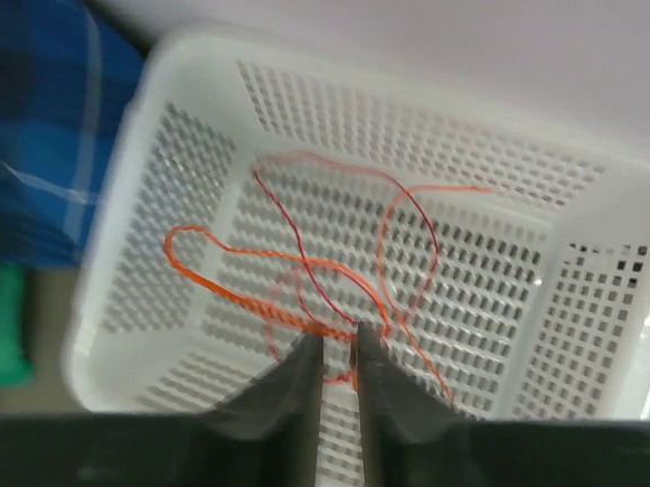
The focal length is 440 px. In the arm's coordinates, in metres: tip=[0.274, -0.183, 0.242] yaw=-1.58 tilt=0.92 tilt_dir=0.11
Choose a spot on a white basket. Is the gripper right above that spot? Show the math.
White basket: pixel (542, 318)
Spot straight below the gripper: (383, 306)
Error right in the picture ≈ 0.126 m
Error up in the picture ≈ -0.008 m
Picture right, in the arm's axes = (cos(yaw), sin(yaw)) = (cos(-1.58), sin(-1.58)) = (-0.009, -1.000)
Picture up, in the arm's axes = (-sin(yaw), cos(yaw)) = (1.000, -0.009)
Move = error right · picture right + error up · picture up = 0.126 · (-0.009, -1.000) + (-0.008) · (1.000, -0.009) = (-0.009, -0.126) m
Goal = tip + move = (0.274, -0.183) + (-0.009, -0.126) = (0.265, -0.309) m
Length of the move = √((-0.009)² + (-0.126)²) = 0.126 m
Lined up (within 0.02 m)? 0.126 ≥ 0.02, so no
